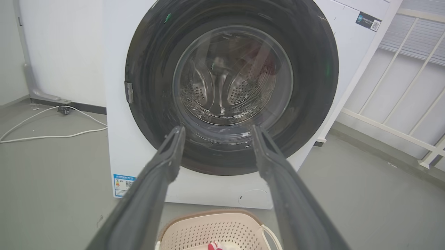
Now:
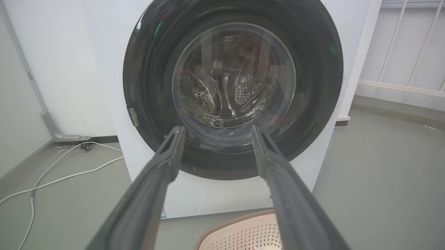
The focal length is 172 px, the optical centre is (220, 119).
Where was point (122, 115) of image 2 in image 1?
[117, 88]
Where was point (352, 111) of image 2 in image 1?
[328, 135]
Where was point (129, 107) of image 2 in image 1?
[127, 81]
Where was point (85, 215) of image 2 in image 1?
[50, 180]
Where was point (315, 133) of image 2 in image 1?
[295, 147]
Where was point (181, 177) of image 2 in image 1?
hidden
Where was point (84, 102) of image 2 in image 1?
[72, 64]
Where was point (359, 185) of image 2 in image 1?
[322, 203]
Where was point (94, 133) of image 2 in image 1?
[75, 98]
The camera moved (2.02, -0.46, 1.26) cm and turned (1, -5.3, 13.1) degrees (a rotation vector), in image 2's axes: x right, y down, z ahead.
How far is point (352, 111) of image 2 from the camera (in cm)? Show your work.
In image 1: (328, 135)
Lens distortion: small
Corrected for the turn = (328, 135) rotated by (-1, 5.3, -13.1) degrees = (353, 111)
Parallax in x = 353 - 352 = 1 px, too small to triangulate
Depth ≈ 143.9 cm
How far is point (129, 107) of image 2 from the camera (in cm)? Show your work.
In image 1: (127, 81)
Lens distortion: small
Corrected for the turn = (127, 81) rotated by (-1, 5.3, -13.1) degrees = (141, 105)
Parallax in x = 141 - 129 = 12 px
Pixels from centre = 141 - 220 = -79 px
Depth = (focal length * move right - pixels from centre * move ahead) / parallax = (172 * 2.02 - (-79) * 1.26) / 12 = (347.44 - (-99.54)) / 12 = 446.98 / 12 = 37.2 cm
